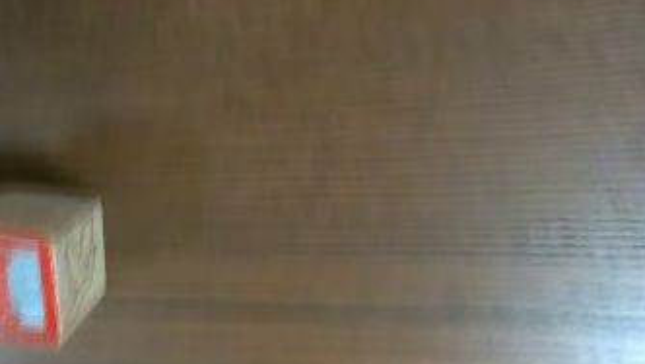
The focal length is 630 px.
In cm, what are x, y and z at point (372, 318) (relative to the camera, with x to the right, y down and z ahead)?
(1.4, 3.9, 18.2)

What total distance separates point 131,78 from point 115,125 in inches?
0.54

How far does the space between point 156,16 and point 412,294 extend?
102 millimetres

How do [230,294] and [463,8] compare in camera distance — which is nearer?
[463,8]

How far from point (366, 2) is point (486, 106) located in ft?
0.13

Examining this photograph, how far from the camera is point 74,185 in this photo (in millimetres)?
175

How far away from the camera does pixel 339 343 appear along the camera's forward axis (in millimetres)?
185

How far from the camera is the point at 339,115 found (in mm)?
165

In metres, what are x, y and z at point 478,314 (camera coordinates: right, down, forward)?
(0.044, 0.037, 0.179)

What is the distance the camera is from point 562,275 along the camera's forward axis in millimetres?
174

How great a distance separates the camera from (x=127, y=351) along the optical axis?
19.1cm

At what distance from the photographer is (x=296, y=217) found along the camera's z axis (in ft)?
0.57

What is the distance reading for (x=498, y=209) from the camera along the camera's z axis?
170 mm

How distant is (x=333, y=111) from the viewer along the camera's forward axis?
0.540 feet

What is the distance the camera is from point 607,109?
16.1cm

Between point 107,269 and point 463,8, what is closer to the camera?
point 463,8

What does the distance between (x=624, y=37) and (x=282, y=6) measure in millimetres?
81

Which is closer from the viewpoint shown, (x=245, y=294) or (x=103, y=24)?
(x=103, y=24)

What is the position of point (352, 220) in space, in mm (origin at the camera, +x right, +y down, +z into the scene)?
(8, 11, 173)

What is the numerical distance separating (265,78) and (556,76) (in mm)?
71
